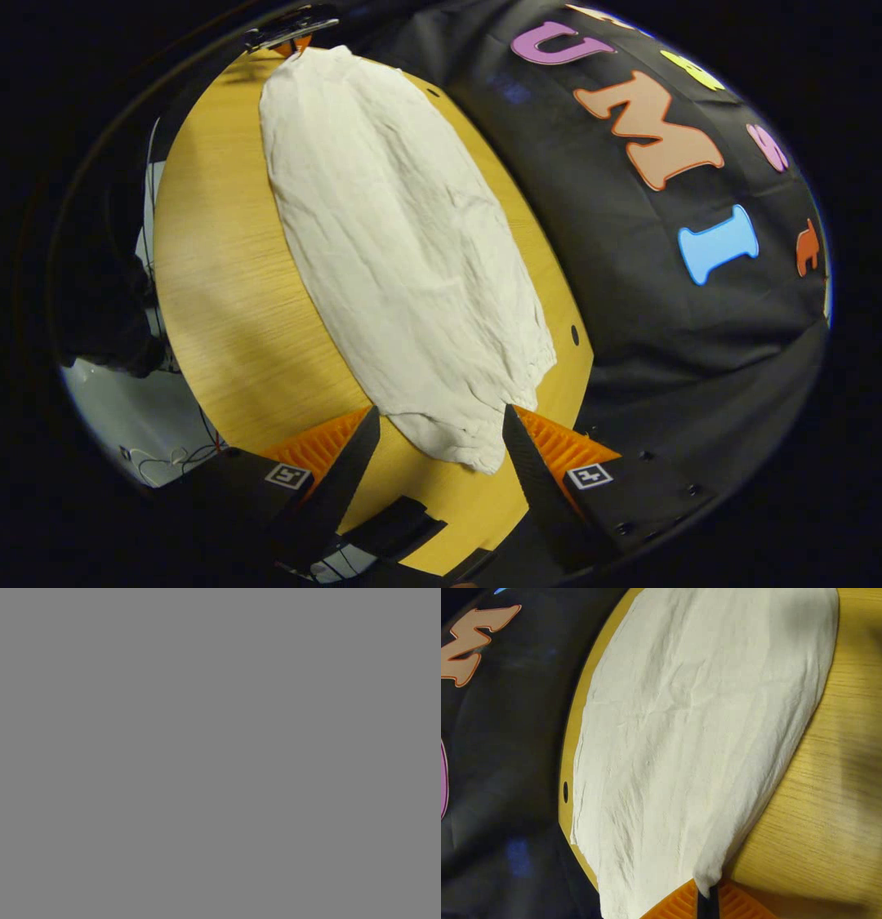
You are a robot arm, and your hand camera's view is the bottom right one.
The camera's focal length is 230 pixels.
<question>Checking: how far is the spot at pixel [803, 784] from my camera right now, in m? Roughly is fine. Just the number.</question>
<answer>0.09</answer>
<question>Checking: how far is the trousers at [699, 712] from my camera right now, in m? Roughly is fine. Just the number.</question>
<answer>0.15</answer>
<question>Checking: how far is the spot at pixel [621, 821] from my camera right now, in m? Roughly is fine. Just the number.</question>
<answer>0.21</answer>
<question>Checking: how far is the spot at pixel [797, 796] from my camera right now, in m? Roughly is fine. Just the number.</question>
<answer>0.09</answer>
